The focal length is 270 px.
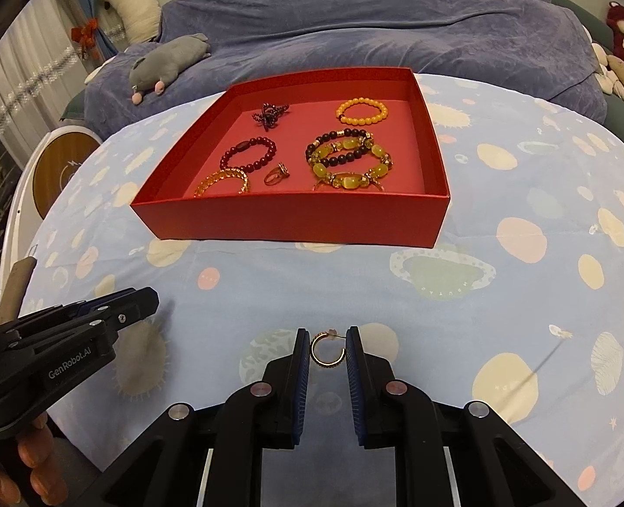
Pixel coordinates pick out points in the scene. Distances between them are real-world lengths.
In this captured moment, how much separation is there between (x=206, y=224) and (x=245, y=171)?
0.285ft

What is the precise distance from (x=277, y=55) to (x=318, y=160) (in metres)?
0.783

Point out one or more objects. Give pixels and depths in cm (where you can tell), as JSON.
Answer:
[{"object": "red open box", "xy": [291, 218], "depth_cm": 17.5}, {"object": "ring", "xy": [276, 175]}, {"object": "grey plush toy", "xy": [165, 61]}]

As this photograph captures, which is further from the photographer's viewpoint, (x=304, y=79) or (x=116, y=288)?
(x=304, y=79)

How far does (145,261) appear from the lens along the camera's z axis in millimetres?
222

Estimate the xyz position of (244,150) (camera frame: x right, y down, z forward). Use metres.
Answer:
(-0.078, -0.118, 0.287)

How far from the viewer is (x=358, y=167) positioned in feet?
0.765

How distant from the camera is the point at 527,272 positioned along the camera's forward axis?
0.147m

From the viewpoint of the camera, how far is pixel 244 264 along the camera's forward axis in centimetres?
19.6

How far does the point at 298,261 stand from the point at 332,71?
10.20 inches

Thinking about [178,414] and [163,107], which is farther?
[163,107]

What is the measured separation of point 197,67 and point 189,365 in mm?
1177

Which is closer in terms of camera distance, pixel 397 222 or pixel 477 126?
pixel 397 222

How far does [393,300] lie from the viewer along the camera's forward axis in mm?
159

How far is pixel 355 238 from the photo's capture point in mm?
180

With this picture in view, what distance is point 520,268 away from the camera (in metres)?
0.150

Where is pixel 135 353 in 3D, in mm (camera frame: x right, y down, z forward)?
(-142, 76, 171)

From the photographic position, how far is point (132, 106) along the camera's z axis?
85.4 cm
